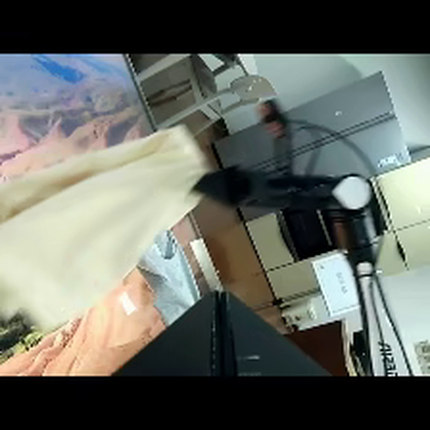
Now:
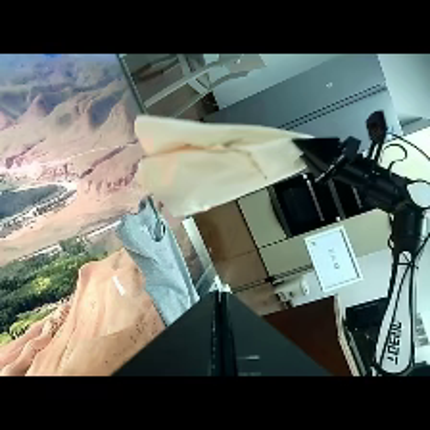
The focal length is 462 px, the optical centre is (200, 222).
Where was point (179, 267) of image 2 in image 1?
[188, 285]
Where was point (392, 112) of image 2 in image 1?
[400, 140]
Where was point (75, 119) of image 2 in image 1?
[93, 142]
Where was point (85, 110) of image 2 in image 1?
[102, 133]
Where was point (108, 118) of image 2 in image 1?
[123, 141]
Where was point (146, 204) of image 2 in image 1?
hidden
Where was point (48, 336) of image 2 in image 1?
[60, 347]
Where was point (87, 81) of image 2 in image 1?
[105, 106]
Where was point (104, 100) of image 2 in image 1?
[120, 124]
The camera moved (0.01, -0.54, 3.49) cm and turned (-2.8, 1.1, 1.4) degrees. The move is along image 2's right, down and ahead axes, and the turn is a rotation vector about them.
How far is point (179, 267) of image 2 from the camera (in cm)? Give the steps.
Match in image 1: (188, 285)
Lens distortion: small
Without the rotation = (188, 285) rotated by (2.8, -1.1, -1.4) degrees = (180, 263)
Shift in y = 263 - 267 = -4 px, too small to triangulate
Depth ≈ 92.7 cm
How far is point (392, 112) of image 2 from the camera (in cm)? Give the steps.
Match in image 1: (400, 140)
Lens distortion: small
Without the rotation = (400, 140) rotated by (2.8, -1.1, -1.4) degrees = (389, 112)
Shift in x = 389 - 392 = -3 px, too small to triangulate
Depth ≈ 396.4 cm
